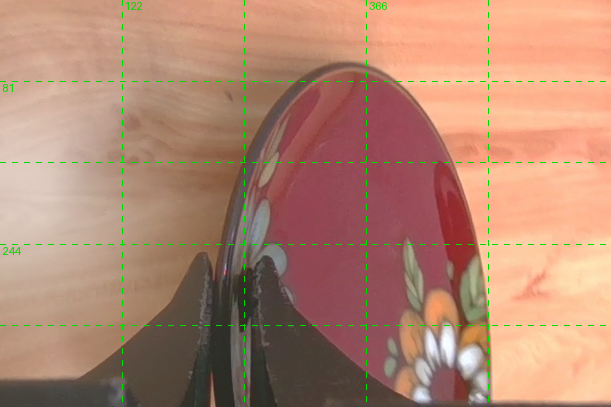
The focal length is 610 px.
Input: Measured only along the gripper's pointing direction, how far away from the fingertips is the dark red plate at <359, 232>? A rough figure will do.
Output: Approx. 33 millimeters.
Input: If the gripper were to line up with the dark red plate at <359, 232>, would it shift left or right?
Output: Easy: right.
